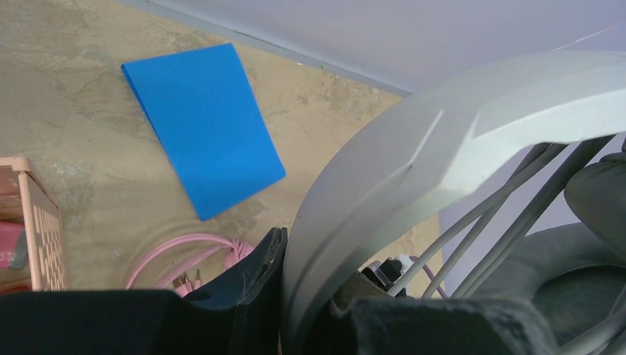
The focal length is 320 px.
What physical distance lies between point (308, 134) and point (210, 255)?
0.266 m

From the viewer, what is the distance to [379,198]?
67 millimetres

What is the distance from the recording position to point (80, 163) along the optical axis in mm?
367

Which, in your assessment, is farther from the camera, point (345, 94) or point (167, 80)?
point (345, 94)

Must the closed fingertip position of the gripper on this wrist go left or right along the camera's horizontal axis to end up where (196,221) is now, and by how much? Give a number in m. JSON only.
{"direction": "left", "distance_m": 0.160}

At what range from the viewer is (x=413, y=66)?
68.1 cm

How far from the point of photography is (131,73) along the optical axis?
0.394m

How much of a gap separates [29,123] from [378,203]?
1.429ft

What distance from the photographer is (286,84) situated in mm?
559

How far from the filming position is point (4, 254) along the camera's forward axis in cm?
30.0

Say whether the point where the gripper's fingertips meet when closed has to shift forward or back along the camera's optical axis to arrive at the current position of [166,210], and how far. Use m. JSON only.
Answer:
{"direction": "forward", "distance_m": 0.268}

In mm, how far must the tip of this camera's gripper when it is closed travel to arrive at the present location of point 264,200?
365

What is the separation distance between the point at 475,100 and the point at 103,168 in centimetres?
42.9

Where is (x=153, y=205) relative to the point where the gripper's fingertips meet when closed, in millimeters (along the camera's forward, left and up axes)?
(259, 205, -7)

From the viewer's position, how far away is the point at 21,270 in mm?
317

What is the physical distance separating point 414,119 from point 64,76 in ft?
1.471

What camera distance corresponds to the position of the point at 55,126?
1.173 feet

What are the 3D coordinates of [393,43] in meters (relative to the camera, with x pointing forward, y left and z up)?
(0.588, -0.140, 0.255)

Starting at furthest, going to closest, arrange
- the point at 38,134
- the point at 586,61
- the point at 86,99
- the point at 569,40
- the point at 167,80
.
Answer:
the point at 569,40 > the point at 167,80 > the point at 86,99 > the point at 38,134 > the point at 586,61

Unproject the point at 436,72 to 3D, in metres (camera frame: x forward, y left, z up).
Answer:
(0.712, -0.268, 0.242)

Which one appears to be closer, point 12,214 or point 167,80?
point 12,214

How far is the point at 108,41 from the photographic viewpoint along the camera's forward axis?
400mm

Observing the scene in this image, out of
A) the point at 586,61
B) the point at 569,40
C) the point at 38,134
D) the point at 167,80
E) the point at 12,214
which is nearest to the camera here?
the point at 586,61

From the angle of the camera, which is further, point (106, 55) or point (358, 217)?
point (106, 55)

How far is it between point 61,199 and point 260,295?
15.38 inches

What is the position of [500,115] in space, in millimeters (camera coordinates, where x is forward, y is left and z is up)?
(60, -35, 12)
